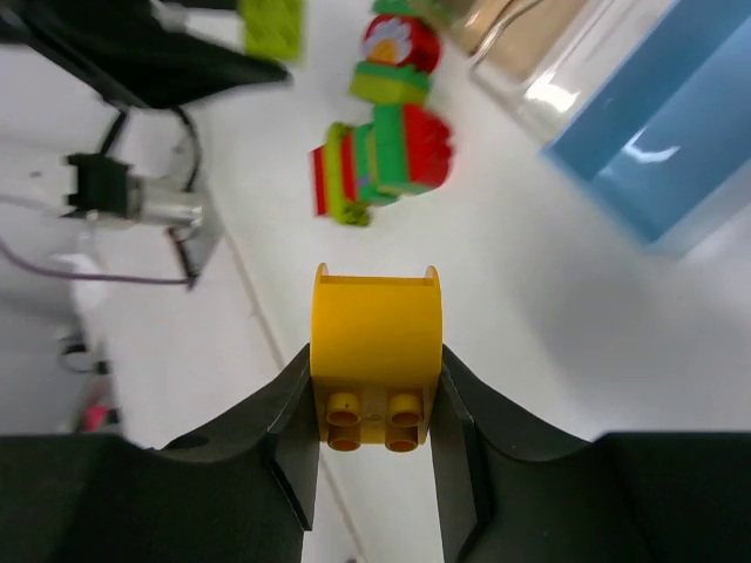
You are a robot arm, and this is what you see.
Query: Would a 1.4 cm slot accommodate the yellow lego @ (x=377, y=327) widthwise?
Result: no
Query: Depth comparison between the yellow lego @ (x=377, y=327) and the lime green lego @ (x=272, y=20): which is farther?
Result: the lime green lego
